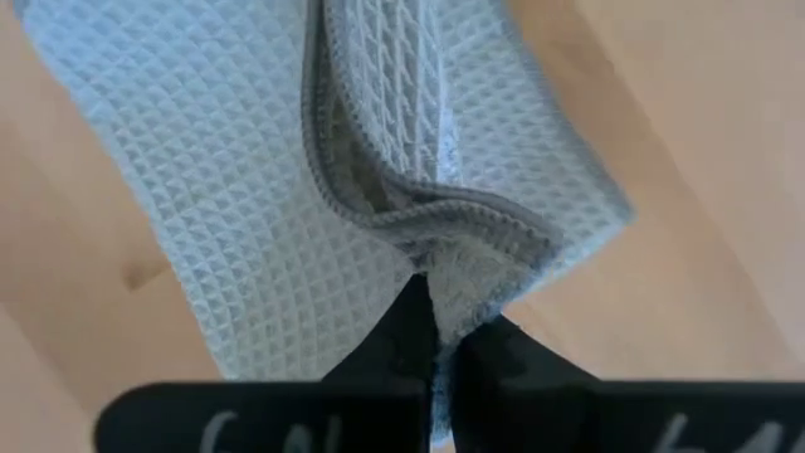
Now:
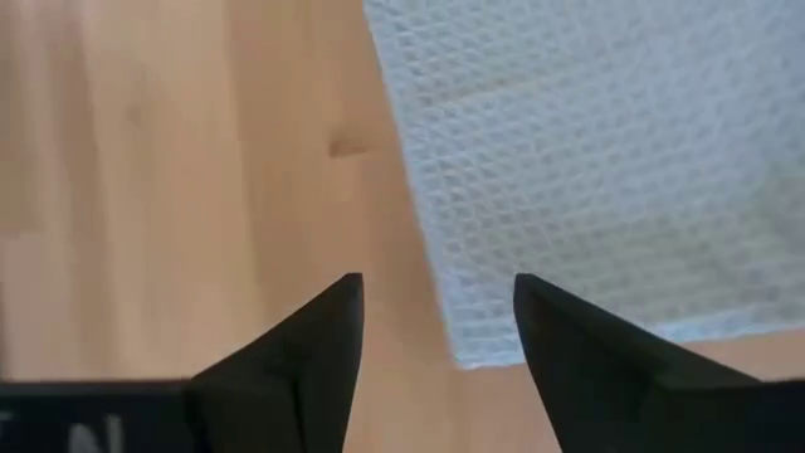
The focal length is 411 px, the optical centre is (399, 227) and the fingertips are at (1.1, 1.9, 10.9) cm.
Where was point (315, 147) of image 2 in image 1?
[109, 283]
